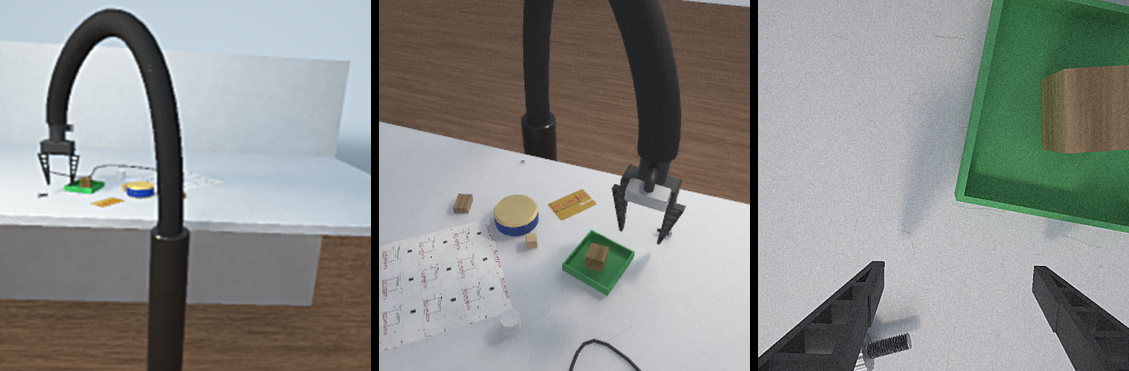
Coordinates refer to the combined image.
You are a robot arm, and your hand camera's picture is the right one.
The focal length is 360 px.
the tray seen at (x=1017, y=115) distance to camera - 17.0 cm.
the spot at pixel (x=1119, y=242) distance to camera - 18.3 cm.
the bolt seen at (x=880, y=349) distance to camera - 17.7 cm.
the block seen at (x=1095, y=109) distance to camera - 13.9 cm.
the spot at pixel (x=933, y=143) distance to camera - 17.4 cm.
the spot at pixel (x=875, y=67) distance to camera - 16.9 cm.
